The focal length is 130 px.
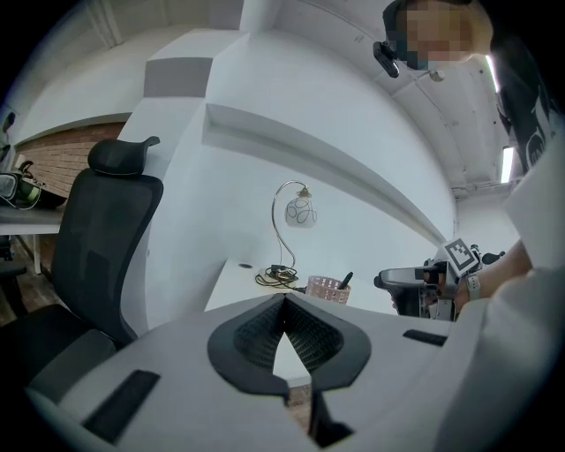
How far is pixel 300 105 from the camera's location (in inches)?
24.35

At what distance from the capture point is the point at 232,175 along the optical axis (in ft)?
2.181

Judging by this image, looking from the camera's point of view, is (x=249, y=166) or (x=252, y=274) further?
(x=249, y=166)

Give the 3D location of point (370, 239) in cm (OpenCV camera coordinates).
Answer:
(70.5, 11.0, 95.6)

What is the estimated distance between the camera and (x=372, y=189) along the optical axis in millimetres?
983

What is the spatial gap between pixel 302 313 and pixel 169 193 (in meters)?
0.654

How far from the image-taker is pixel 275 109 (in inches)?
22.58

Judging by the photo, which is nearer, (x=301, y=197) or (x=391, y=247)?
(x=301, y=197)

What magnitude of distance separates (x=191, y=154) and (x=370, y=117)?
4.437 feet

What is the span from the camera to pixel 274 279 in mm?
448

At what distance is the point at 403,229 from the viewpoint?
1.138 metres

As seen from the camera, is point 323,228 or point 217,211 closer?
point 217,211

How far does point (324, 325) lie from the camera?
62 millimetres

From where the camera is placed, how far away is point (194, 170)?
603 millimetres

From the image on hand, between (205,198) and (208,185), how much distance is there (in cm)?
6.8

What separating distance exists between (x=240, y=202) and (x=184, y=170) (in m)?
0.323

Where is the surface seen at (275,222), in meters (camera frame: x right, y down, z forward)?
(-0.037, -0.022, 0.729)

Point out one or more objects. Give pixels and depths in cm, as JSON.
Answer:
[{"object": "holder", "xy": [327, 288], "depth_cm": 21.9}]
